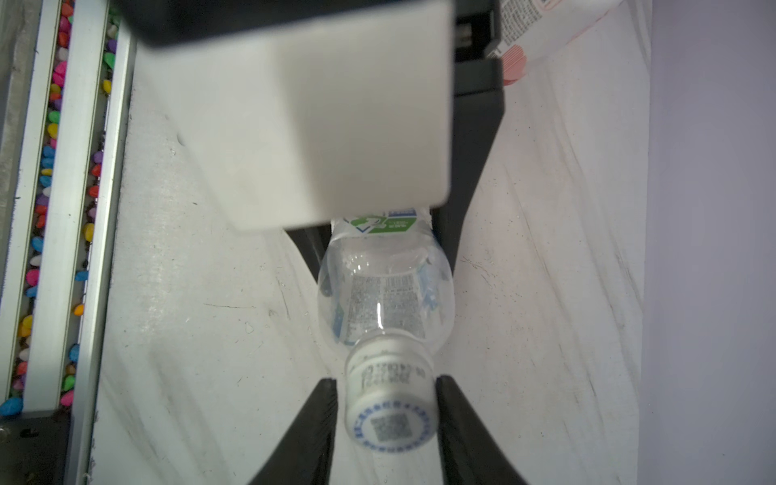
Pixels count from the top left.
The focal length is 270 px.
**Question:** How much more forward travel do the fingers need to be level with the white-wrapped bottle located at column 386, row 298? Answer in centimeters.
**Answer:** 2.5 cm from the fingertips.

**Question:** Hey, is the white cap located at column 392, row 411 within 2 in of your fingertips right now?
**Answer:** yes

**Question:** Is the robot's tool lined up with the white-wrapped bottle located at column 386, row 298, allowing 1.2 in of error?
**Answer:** yes

